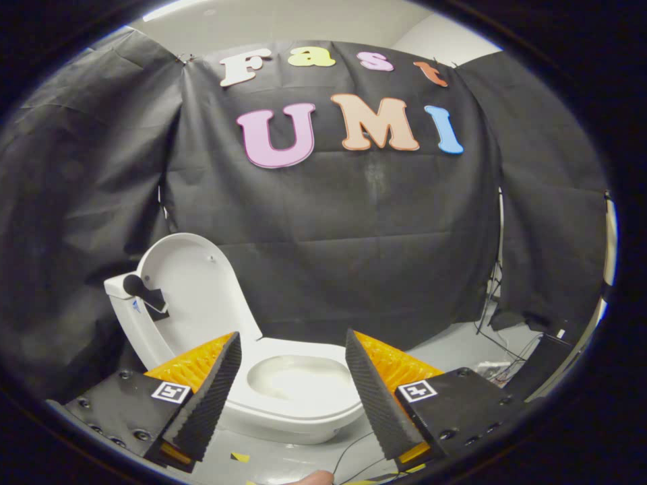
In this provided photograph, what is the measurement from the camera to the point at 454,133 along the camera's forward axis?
79.9 centimetres

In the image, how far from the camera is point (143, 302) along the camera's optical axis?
29.8cm

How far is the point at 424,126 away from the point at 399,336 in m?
1.097

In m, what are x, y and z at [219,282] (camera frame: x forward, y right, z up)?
(0.583, -0.301, -0.133)

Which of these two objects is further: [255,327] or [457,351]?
[457,351]

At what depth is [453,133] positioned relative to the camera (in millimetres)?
798

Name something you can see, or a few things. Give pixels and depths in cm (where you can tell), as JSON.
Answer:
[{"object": "white toilet", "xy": [294, 404]}, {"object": "dark handle", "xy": [141, 291], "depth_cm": 28.8}, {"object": "dark box", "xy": [544, 364]}]

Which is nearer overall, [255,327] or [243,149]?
[255,327]

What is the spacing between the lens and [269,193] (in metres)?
0.796

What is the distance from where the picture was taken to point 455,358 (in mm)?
751

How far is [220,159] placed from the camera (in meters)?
0.774

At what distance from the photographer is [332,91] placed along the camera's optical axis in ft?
2.357

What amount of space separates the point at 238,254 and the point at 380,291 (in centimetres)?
58.6

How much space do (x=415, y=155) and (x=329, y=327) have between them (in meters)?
0.901

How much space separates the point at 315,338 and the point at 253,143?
96.6 cm

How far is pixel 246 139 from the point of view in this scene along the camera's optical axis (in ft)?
2.488

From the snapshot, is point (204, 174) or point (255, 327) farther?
point (204, 174)

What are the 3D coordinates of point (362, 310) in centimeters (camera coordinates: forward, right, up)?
(86.1, 16.7, -31.6)
